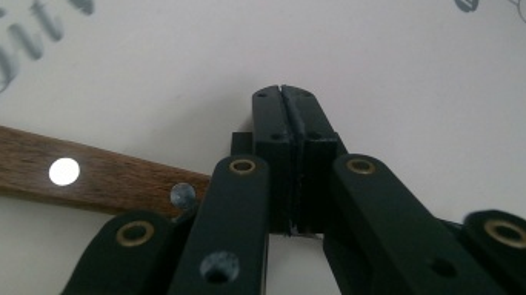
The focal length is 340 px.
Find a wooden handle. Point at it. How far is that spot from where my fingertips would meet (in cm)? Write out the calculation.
Where the fingertips would meet: at (275, 116), depth ≈ 11.2 cm
Wooden handle: at (13, 157), depth ≈ 8.1 cm
Forward = object depth - fingertip depth = 8.1 - 11.2 = -3.1 cm
Right of the fingertips ≈ -6.7 cm
Down from the fingertips ≈ 0.9 cm
Total distance = √(forward² + right² + down²) = √((-3.1)² + (-6.7)² + 0.9²) = 7.4 cm
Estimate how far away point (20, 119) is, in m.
0.088
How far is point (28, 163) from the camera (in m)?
0.082
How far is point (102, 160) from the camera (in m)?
0.088
